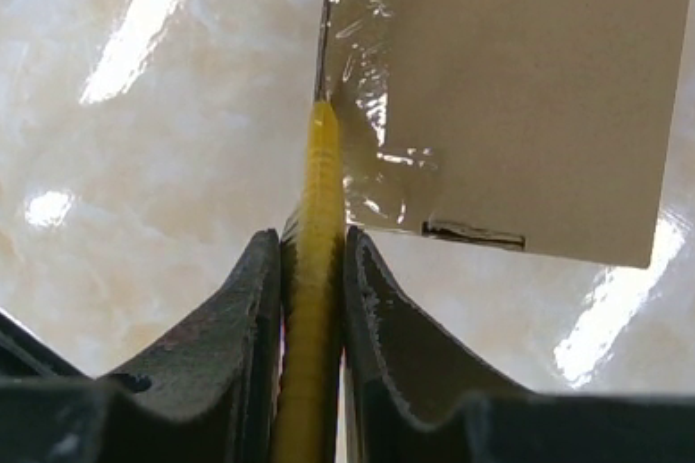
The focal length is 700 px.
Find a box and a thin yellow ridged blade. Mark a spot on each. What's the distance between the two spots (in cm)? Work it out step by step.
Box: at (501, 58), depth: about 20.1 cm
Thin yellow ridged blade: at (302, 454), depth: about 9.6 cm
Gap across the image: about 8.6 cm
Depth gap = 20.1 - 9.6 = 10.5 cm
Straight-line distance = sqrt(gap across the image^2 + depth gap^2) = sqrt(8.6^2 + 10.5^2) = 13.6 cm
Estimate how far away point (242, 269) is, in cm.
12.0
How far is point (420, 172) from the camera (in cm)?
20.7
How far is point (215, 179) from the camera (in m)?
0.282
